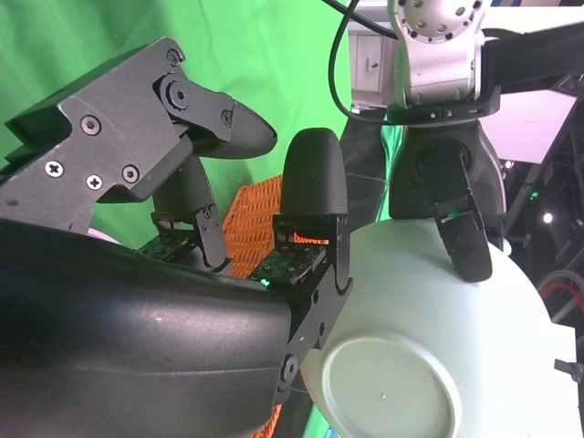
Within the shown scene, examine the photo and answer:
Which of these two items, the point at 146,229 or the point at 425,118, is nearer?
the point at 425,118

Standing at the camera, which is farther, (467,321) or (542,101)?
(542,101)

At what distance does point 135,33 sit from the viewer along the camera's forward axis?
0.237 m

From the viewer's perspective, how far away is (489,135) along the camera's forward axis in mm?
2521

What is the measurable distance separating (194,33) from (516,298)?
314mm

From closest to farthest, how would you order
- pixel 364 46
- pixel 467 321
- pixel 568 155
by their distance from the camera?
pixel 467 321 < pixel 364 46 < pixel 568 155

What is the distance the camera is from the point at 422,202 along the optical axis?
27.3 cm

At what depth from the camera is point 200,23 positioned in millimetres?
303

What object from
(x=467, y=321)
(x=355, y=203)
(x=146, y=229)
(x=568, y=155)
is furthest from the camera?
(x=568, y=155)

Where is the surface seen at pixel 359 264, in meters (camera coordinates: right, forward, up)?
(0.046, 0.257, -0.033)

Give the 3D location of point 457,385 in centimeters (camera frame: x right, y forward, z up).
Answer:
(9.2, 20.0, -9.6)

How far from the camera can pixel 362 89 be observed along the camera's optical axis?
2.211 meters

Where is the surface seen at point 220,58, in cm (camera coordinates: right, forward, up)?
(-7.3, 33.9, 15.3)

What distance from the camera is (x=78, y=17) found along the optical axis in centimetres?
19.8

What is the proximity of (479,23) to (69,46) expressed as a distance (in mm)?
235

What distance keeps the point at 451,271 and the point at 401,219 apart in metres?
0.071

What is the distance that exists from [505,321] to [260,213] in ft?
0.799

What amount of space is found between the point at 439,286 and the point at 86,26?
0.860ft

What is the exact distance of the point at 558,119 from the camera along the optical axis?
229.8 centimetres

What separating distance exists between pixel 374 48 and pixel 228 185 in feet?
6.447

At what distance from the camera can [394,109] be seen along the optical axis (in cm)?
25.8

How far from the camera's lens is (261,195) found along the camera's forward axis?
39.9 cm

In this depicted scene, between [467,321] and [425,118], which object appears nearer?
[467,321]
